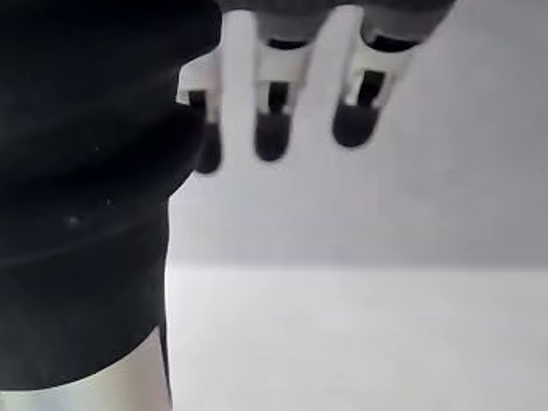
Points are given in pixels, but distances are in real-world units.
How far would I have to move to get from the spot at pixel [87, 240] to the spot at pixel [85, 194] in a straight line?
Roughly 0.3 inches.
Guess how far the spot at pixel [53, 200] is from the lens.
Roughly 2.4 inches.
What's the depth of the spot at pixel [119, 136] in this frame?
Roughly 2.4 inches.
